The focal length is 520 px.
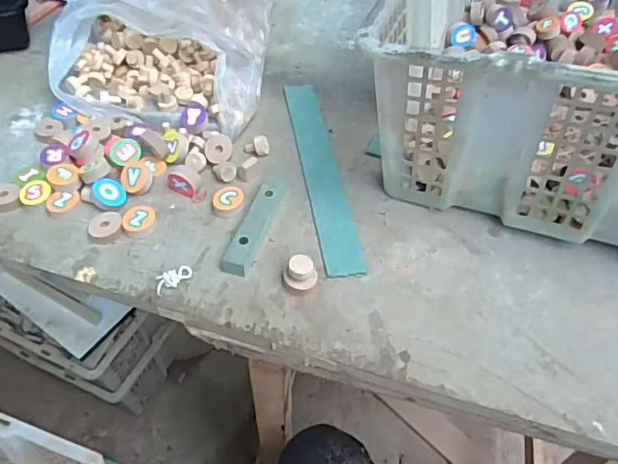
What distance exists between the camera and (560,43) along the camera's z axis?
0.648 meters

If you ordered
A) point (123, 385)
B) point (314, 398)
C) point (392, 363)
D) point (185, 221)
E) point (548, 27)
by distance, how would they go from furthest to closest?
point (314, 398)
point (123, 385)
point (548, 27)
point (185, 221)
point (392, 363)

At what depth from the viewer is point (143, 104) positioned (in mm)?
562

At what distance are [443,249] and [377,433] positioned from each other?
772 mm

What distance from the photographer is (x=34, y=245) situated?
45.7 cm

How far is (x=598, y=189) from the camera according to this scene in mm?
417

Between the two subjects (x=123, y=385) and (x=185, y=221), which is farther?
(x=123, y=385)

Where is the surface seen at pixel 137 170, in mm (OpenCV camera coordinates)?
(-162, -58, 494)

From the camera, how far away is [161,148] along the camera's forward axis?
0.513 metres

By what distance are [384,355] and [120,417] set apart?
3.091 ft

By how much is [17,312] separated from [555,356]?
3.194ft

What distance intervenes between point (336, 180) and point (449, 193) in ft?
0.364

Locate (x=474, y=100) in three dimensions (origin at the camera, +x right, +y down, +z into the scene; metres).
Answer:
(0.127, -0.101, 0.402)

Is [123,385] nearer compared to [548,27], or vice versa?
[548,27]

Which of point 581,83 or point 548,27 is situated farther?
point 548,27

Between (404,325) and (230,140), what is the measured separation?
255 millimetres

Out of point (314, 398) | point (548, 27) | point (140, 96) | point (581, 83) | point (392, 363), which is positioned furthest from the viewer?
point (314, 398)

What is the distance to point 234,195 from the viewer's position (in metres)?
0.487

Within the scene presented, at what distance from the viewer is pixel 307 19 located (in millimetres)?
747

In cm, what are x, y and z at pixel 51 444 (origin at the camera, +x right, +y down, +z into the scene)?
(-31.4, 25.9, 63.7)

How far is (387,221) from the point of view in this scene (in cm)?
48.9

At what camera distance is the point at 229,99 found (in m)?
0.545

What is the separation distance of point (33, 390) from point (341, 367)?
3.413 feet
